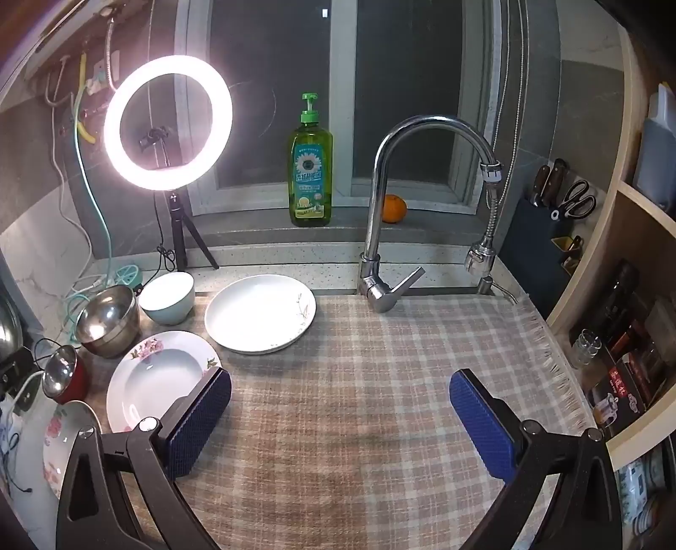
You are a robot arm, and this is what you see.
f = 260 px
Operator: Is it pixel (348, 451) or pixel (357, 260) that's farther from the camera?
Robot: pixel (357, 260)
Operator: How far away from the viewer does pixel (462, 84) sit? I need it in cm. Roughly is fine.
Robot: 46
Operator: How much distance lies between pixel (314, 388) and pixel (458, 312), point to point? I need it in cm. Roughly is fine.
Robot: 29
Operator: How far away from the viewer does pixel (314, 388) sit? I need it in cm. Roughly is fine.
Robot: 33
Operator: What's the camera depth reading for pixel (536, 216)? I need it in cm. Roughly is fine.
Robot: 46
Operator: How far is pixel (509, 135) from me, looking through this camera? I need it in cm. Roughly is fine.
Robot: 43
